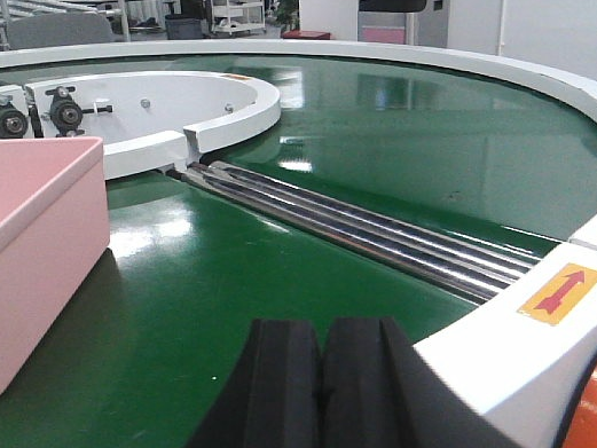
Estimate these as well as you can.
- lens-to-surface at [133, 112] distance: 1.170 meters
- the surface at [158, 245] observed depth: 0.537 meters
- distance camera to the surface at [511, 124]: 0.856 meters
